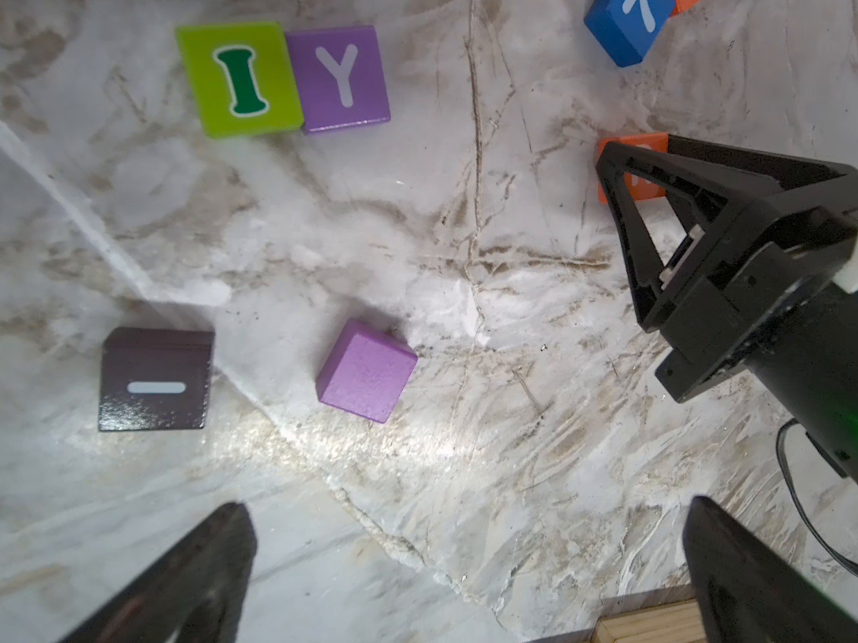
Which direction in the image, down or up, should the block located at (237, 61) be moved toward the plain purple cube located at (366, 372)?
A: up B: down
B
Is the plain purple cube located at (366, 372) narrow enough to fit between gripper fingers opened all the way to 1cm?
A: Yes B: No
B
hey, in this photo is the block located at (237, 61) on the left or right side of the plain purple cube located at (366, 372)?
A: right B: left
B
